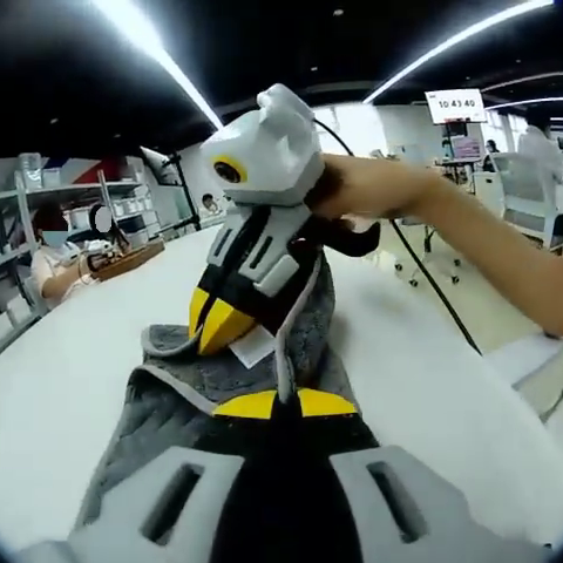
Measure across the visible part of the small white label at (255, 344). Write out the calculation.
Real span ≈ 2.9 cm
Edges: (238, 358), (270, 334)
Span in the image = √((270 - 238)² + (358 - 334)²) = 40 px
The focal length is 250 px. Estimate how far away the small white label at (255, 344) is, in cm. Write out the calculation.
Depth = focal length · real span / span in the image = 250 · 2.9 / 40 = 18.1 cm
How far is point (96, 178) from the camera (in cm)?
311.0
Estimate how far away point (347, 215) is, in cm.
19.1
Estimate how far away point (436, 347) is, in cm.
14.8
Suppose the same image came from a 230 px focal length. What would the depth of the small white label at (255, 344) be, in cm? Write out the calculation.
Depth = focal length · real span / span in the image = 230 · 2.9 / 40 = 16.7 cm
